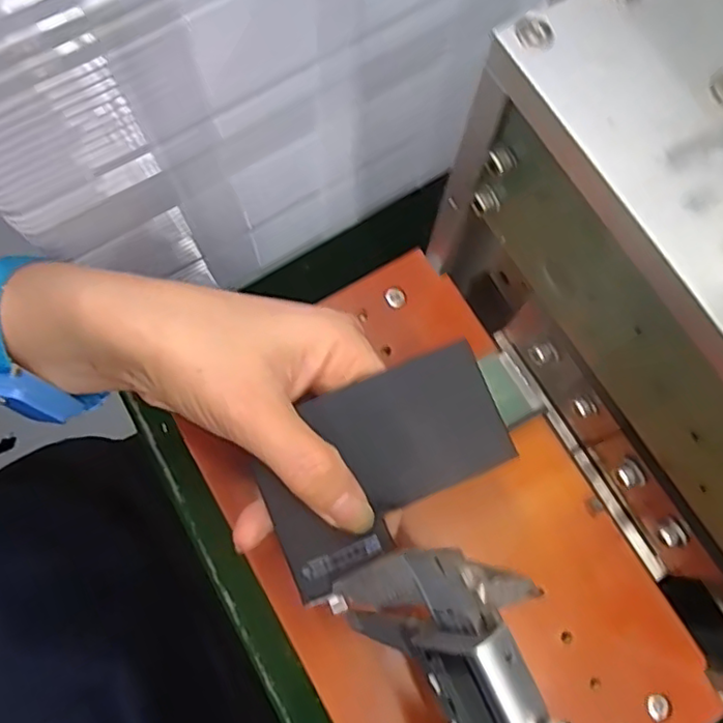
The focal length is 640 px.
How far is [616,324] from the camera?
19.7cm

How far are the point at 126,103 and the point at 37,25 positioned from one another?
1.81 inches

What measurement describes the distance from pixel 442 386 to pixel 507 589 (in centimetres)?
8.7

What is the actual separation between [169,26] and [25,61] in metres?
0.046

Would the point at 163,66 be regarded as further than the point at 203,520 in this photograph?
No

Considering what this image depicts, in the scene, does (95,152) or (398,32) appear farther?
(398,32)

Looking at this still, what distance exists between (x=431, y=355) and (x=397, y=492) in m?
0.050

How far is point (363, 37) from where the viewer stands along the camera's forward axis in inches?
10.51

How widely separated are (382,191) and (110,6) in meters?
0.231

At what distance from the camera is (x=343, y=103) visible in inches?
11.81

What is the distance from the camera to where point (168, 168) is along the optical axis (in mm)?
269

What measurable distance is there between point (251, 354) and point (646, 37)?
149 millimetres

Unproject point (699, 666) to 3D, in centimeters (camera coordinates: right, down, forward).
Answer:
(13.6, 12.2, 25.6)

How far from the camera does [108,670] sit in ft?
0.854

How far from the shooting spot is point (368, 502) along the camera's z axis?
0.217 meters

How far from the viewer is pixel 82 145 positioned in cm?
23.3

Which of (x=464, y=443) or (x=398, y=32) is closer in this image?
(x=464, y=443)

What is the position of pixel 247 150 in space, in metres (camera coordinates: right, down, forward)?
(-0.052, -0.096, 0.290)

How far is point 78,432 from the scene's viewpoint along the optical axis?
1.827 ft

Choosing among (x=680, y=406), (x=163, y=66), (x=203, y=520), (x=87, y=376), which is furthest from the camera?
(x=203, y=520)

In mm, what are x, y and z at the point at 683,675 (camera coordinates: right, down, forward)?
(129, 126, 255)

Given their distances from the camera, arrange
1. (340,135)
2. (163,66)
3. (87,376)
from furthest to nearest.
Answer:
1. (340,135)
2. (87,376)
3. (163,66)

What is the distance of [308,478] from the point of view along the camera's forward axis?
0.671 ft
